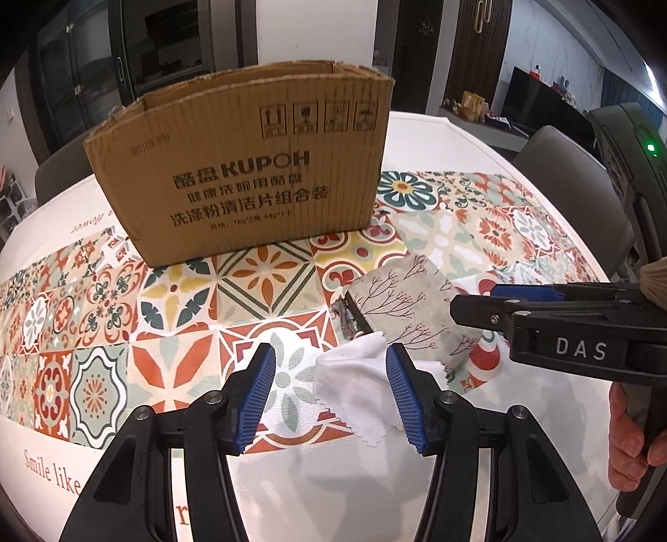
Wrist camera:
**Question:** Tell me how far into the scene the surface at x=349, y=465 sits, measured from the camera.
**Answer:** 13.4 cm

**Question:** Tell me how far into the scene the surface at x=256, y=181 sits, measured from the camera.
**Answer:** 17.5 cm

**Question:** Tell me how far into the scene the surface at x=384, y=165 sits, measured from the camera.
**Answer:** 34.3 cm

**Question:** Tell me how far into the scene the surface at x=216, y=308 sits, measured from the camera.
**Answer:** 19.8 cm

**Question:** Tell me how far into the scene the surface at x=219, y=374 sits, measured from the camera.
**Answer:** 16.6 cm

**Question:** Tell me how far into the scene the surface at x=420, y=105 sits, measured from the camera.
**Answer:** 221.0 cm

